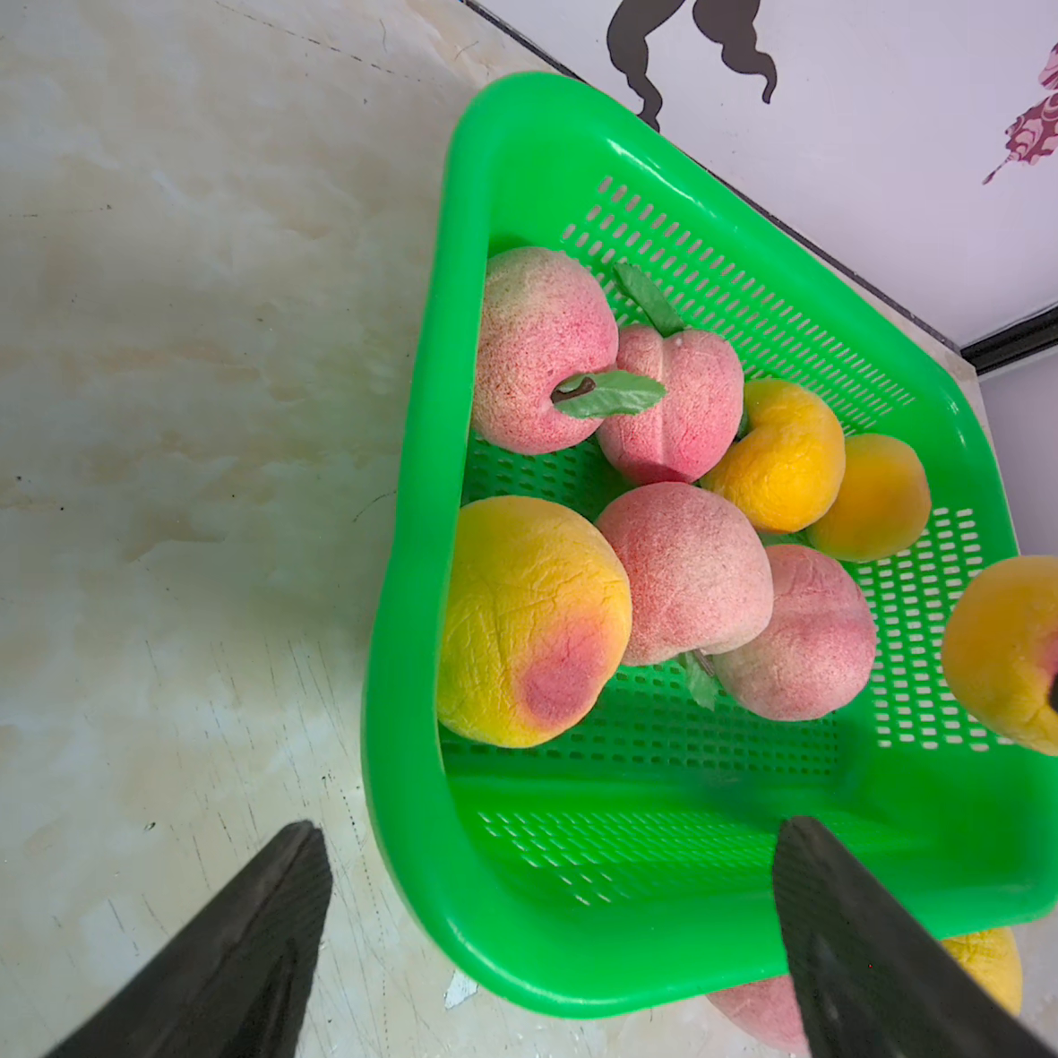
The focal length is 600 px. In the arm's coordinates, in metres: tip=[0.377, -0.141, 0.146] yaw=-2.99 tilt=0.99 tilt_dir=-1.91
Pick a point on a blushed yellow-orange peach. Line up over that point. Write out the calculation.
Blushed yellow-orange peach: at (540, 598)
Where the gripper would land: (445, 838)
Error right in the image ~ 0.035 m
Error up in the image ~ 0.054 m
Image right, in the arm's axes = (cos(yaw), sin(yaw)) = (cos(-2.99), sin(-2.99)) = (-0.989, -0.151)
Image up, in the arm's axes = (-sin(yaw), cos(yaw)) = (0.151, -0.989)
Move = error right * image right + error up * image up = 0.035 * (-0.989, -0.151) + 0.054 * (0.151, -0.989) = (-0.026, -0.059) m
Target = tip + move = (0.377, -0.141) + (-0.026, -0.059) = (0.351, -0.200) m
Length of the move = sqrt((-0.026)**2 + (-0.059)**2) = 0.064 m
Lined up before the move (within 0.02 m)? 0.064 >= 0.02, so no
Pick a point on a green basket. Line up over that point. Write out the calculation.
Green basket: at (576, 856)
Where the gripper would land: (445, 838)
Error right in the image ~ 0.065 m
Error up in the image ~ -0.012 m
Image right, in the arm's axes = (cos(yaw), sin(yaw)) = (cos(-2.99), sin(-2.99)) = (-0.989, -0.151)
Image up, in the arm's axes = (-sin(yaw), cos(yaw)) = (0.151, -0.989)
Move = error right * image right + error up * image up = 0.065 * (-0.989, -0.151) + (-0.012) * (0.151, -0.989) = (-0.066, 0.002) m
Target = tip + move = (0.377, -0.141) + (-0.066, 0.002) = (0.311, -0.139) m
Length of the move = sqrt((-0.066)**2 + 0.002**2) = 0.066 m
Lined up before the move (within 0.02 m)? 0.066 >= 0.02, so no
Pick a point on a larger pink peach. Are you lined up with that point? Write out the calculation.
Larger pink peach: at (546, 330)
Where the gripper would land: (445, 838)
Error right in the image ~ 0.040 m
Error up in the image ~ 0.144 m
Image right, in the arm's axes = (cos(yaw), sin(yaw)) = (cos(-2.99), sin(-2.99)) = (-0.989, -0.151)
Image up, in the arm's axes = (-sin(yaw), cos(yaw)) = (0.151, -0.989)
Move = error right * image right + error up * image up = 0.040 * (-0.989, -0.151) + 0.144 * (0.151, -0.989) = (-0.018, -0.148) m
Target = tip + move = (0.377, -0.141) + (-0.018, -0.148) = (0.359, -0.289) m
Length of the move = sqrt((-0.018)**2 + (-0.148)**2) = 0.149 m
Lined up (within 0.02 m)? 0.149 >= 0.02, so no
